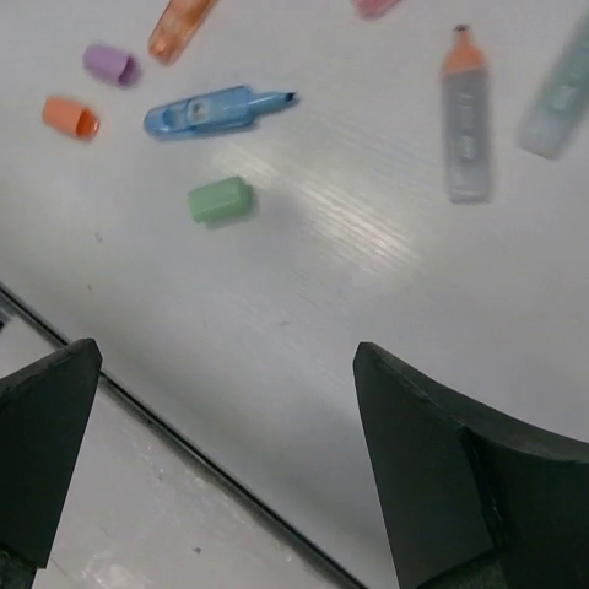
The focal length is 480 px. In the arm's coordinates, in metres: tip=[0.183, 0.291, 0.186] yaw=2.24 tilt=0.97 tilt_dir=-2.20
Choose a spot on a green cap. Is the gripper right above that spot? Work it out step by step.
Green cap: at (219, 199)
Where the gripper would land: (332, 334)
Gap right in the picture: about -0.072 m
Gap up in the picture: about 0.090 m
Picture right, in the arm's axes = (cos(yaw), sin(yaw)) = (cos(2.24), sin(2.24)) = (-0.620, 0.784)
Picture up, in the arm's axes = (-sin(yaw), cos(yaw)) = (-0.784, -0.620)
Move = gap right * picture right + gap up * picture up = -0.072 * (-0.620, 0.784) + 0.090 * (-0.784, -0.620) = (-0.026, -0.112) m
New position = tip + move = (0.183, 0.291) + (-0.026, -0.112) = (0.157, 0.179) m
Length of the move = sqrt((-0.026)^2 + (-0.112)^2) = 0.115 m
Lined up (within 0.02 m)? 0.115 >= 0.02, so no
